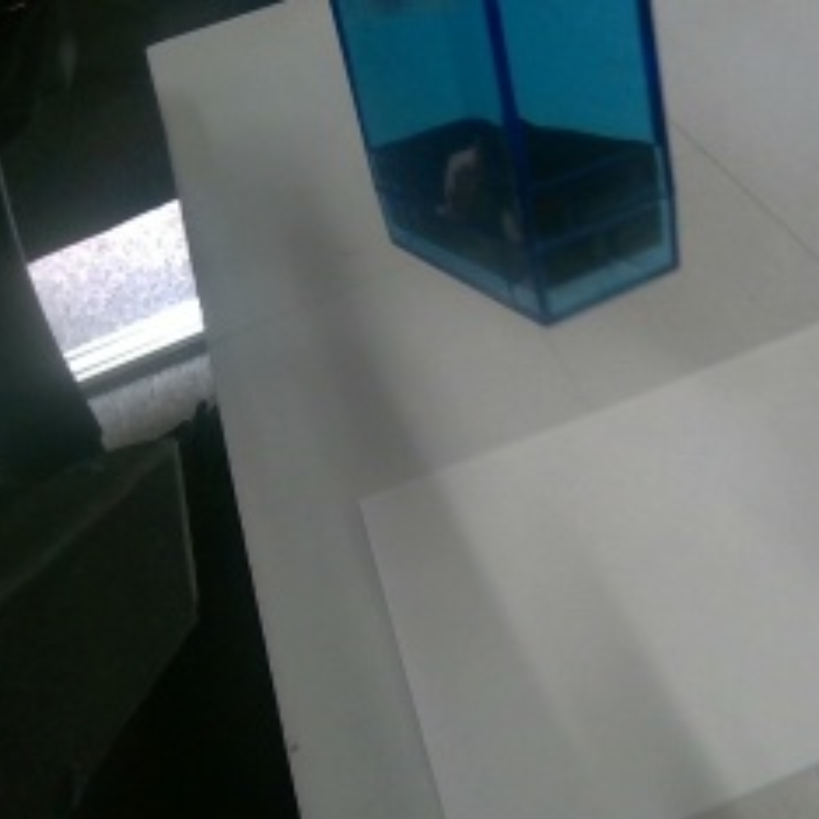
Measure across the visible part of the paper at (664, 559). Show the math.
Actual size ≈ 10.6 cm
Edges: (605, 406), (753, 788)
Apparent size = √((753 − 605)² + (788 − 406)²) = 410 px
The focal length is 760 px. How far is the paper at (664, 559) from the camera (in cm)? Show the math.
Distance = focal length × actual size ÷ apparent size = 760 × 10.6 ÷ 410 = 19.6 cm
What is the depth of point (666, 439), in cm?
21.5
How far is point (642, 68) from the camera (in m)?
0.084
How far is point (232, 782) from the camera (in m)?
0.179
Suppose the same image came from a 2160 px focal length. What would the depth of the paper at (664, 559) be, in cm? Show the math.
Distance = focal length × actual size ÷ apparent size = 2160 × 10.6 ÷ 410 = 55.8 cm
